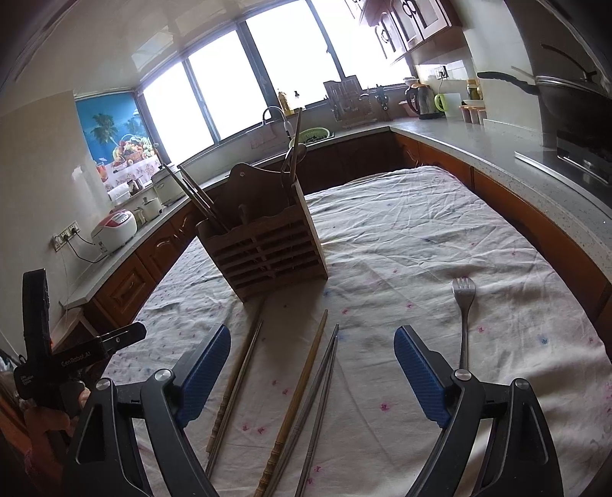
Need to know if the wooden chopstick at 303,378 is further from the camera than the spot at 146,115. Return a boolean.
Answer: false
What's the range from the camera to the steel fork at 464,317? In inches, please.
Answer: 7.9
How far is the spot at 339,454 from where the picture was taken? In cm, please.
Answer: 14.4
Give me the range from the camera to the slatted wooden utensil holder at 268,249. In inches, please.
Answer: 12.2
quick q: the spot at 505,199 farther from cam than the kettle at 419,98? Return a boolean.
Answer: false
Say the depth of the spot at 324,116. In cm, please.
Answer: 164.1
